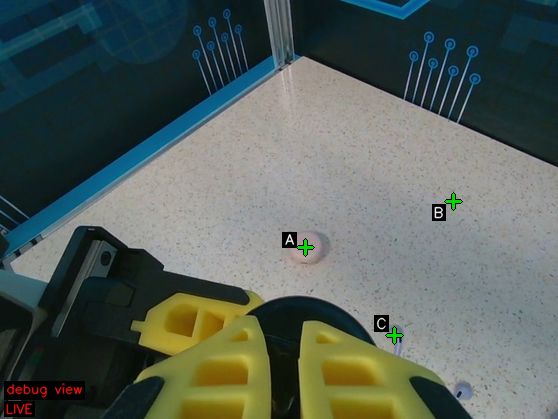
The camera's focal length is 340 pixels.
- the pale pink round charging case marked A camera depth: 47.9 cm
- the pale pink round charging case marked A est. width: 4.8 cm
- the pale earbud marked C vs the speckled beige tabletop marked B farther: the speckled beige tabletop
